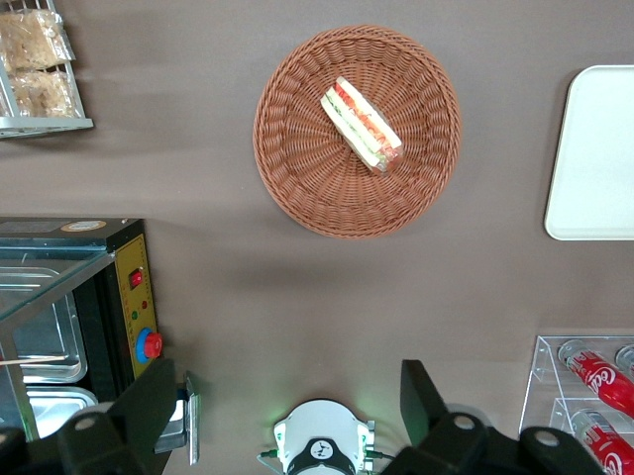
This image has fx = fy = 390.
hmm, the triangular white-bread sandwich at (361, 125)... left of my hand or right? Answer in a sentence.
With respect to the fingers, the triangular white-bread sandwich at (361, 125) is located on the right.
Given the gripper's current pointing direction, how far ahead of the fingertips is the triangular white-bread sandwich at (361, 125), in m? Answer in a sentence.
The forward distance from the fingertips along the gripper's pointing direction to the triangular white-bread sandwich at (361, 125) is 0.363 meters.
